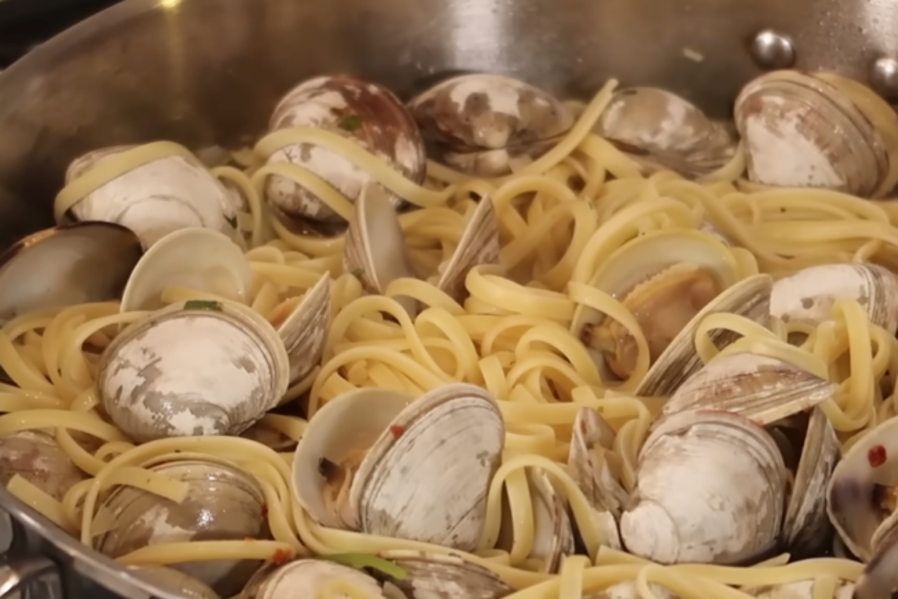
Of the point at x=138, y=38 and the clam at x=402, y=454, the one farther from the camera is the point at x=138, y=38.
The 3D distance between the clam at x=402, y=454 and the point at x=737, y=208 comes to 20 cm.
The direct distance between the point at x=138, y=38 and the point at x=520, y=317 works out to 15 cm.
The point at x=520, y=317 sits 58 cm from the camera.
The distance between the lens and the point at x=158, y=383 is 52 cm.
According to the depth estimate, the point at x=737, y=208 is 65 cm from the camera.
